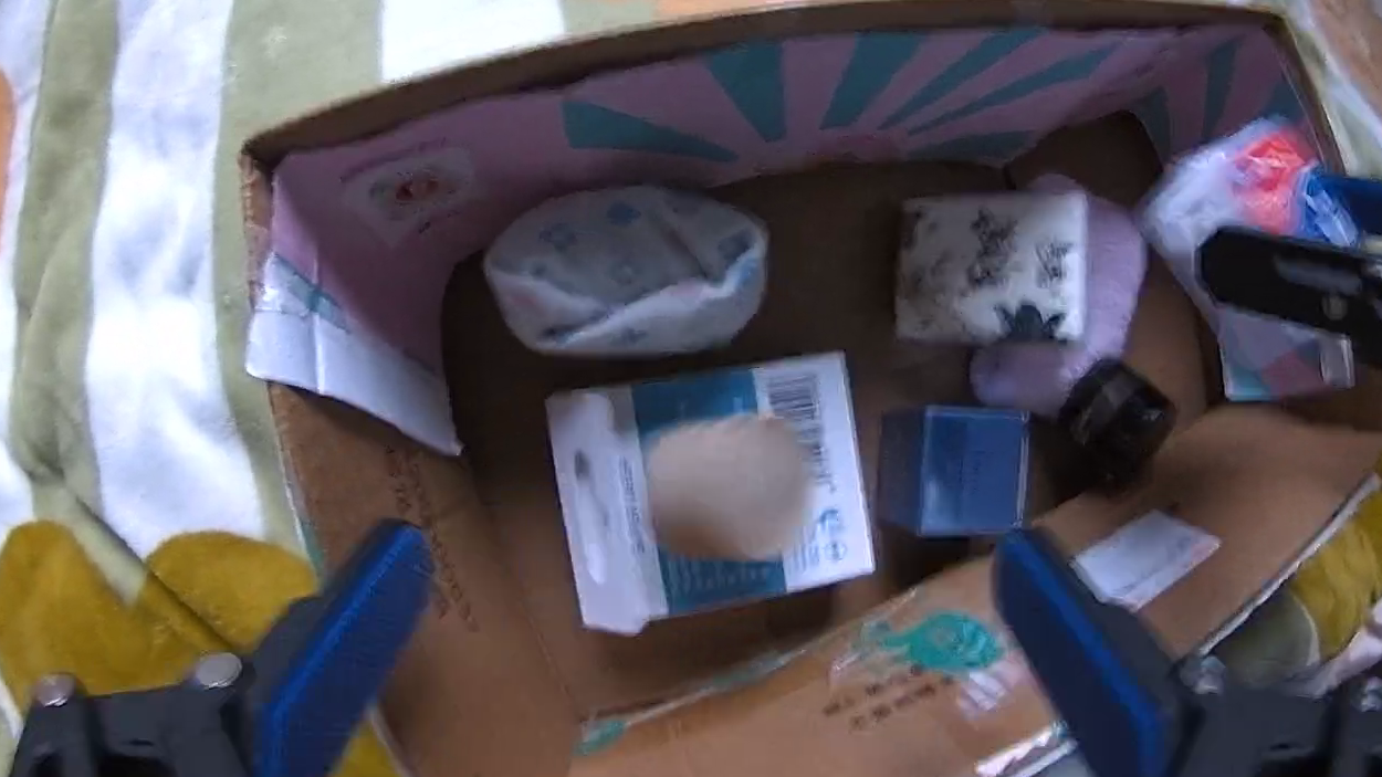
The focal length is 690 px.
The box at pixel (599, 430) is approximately 0.086 meters in width.
